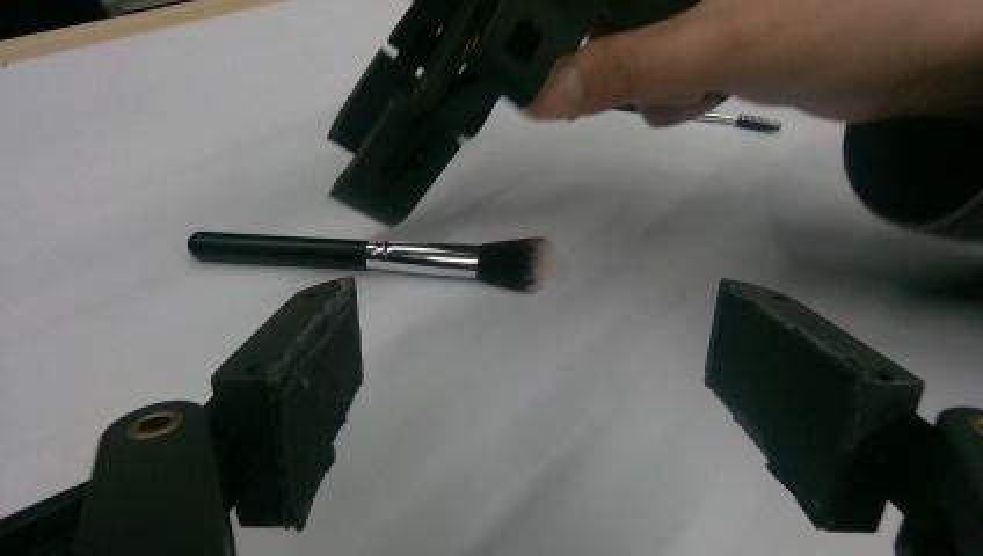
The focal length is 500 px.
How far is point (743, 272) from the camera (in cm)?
22.6
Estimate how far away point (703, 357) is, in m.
0.193
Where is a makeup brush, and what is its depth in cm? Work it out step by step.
Location: (511, 262)
Edges: (197, 258), (550, 265)
Apparent size = sqrt((550 - 197)^2 + (265 - 258)^2) = 353 px
Physical size ≈ 14.8 cm
Distance from the camera = focal length * physical size / apparent size = 500 * 14.8 / 353 = 21.0 cm
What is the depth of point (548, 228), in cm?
23.7
